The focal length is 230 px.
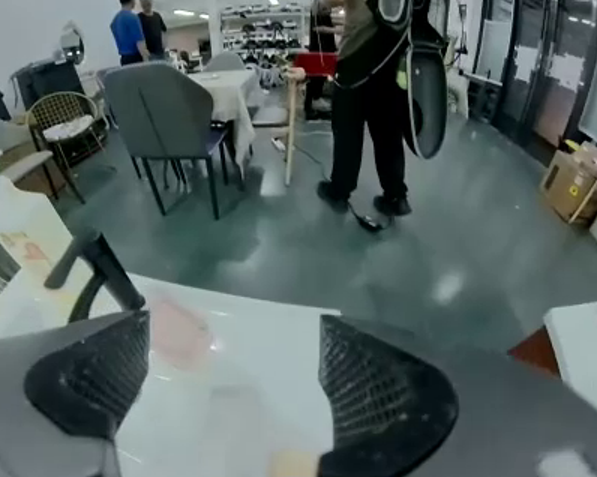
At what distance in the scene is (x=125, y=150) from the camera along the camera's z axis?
162.8 centimetres

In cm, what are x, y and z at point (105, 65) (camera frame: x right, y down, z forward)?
(-262.2, -249.0, 186.6)

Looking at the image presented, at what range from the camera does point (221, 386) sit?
28.5 cm

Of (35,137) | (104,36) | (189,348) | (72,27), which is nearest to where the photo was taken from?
(189,348)

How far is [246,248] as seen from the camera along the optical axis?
1050mm

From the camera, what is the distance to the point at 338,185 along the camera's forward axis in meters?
1.259

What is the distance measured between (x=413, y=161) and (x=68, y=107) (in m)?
3.041

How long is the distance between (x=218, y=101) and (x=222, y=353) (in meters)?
1.033

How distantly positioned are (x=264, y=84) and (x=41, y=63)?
3.874 meters

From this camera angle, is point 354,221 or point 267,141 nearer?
point 354,221

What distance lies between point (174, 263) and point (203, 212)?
1.216 feet

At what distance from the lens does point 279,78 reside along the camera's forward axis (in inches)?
149.07

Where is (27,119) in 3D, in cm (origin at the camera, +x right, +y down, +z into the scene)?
(-177.1, -77.0, 67.7)

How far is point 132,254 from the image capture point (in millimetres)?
902

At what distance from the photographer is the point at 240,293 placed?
0.892 meters

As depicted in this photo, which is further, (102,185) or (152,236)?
(102,185)

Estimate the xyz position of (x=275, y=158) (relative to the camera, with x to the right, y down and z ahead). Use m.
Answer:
(-0.163, -0.624, 1.698)

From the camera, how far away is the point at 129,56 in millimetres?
1467

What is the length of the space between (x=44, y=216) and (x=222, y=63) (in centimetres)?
185.9

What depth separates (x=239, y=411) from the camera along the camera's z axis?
276 millimetres

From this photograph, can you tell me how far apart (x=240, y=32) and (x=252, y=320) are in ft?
19.202

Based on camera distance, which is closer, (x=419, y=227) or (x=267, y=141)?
(x=419, y=227)

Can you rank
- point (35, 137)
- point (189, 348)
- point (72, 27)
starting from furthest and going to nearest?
point (72, 27) → point (35, 137) → point (189, 348)
